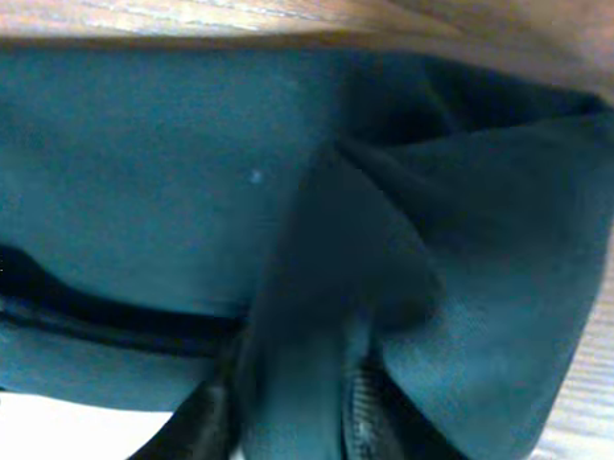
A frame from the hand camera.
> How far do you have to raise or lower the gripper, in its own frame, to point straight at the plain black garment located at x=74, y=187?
2.3 cm up.
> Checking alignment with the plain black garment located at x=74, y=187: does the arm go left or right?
left
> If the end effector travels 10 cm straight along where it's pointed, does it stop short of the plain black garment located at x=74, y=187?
No.
